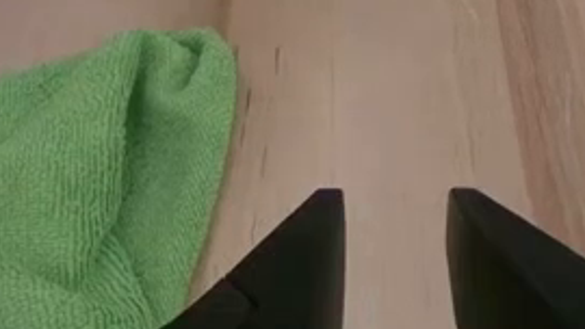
The spot at pixel (308, 96) and the spot at pixel (471, 254): which one is nearer to the camera? Reply in plain English.

Comparing the spot at pixel (308, 96) with the spot at pixel (471, 254), the nearer to the camera is the spot at pixel (471, 254).

The spot at pixel (11, 89) and the spot at pixel (92, 11): which one is nearer to the camera? Reply in plain English.

Comparing the spot at pixel (11, 89) with the spot at pixel (92, 11), the nearer to the camera is the spot at pixel (11, 89).

Guess how far the spot at pixel (126, 193) is from the lens. Reply in plain English.

The spot at pixel (126, 193) lies at roughly 24.5cm from the camera.

camera to the spot at pixel (460, 100) distance pls
Reply in plain English.

The camera sees the spot at pixel (460, 100) at a depth of 26.9cm.

Check whether the distance from the camera to the spot at pixel (105, 113) exceeds 56cm. Return a boolean.

false

